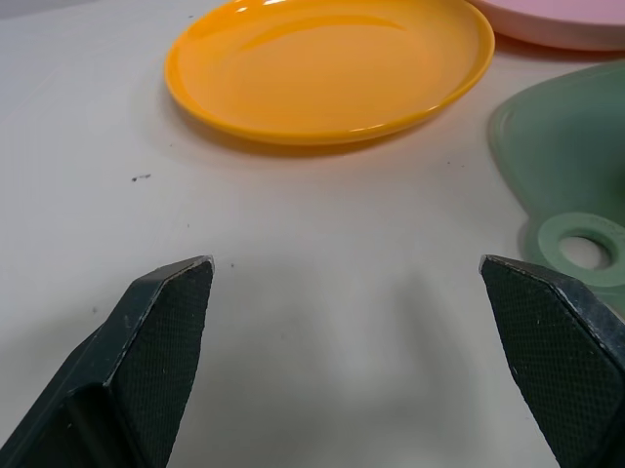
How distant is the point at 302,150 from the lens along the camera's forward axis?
196 millimetres

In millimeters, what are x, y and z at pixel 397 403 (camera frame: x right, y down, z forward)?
(25, 49, 113)

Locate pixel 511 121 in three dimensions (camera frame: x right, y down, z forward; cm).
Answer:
(10.1, -5.8, 19.4)

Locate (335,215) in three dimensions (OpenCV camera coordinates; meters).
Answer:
(0.010, -0.008, 0.165)

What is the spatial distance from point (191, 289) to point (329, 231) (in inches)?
3.20

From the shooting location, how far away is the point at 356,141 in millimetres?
197

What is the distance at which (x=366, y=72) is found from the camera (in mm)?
236

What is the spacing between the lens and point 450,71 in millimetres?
222

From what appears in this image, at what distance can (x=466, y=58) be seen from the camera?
224 millimetres

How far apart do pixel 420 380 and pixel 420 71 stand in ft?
0.61

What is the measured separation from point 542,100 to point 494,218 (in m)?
0.09

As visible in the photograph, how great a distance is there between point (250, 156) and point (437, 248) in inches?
4.06

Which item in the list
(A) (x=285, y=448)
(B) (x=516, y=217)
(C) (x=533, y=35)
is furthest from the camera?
(C) (x=533, y=35)

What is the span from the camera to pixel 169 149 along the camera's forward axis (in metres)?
0.21

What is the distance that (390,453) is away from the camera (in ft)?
0.34

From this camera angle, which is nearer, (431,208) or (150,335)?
(150,335)

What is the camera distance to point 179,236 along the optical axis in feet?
0.55

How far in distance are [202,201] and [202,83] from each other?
9.6 centimetres

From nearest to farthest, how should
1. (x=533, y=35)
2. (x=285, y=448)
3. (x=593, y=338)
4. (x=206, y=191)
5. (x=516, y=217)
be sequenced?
(x=593, y=338) → (x=285, y=448) → (x=516, y=217) → (x=206, y=191) → (x=533, y=35)

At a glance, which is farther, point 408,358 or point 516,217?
point 516,217

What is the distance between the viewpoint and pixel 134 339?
0.06 meters

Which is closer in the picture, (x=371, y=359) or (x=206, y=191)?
(x=371, y=359)

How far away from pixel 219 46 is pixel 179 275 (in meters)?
0.23
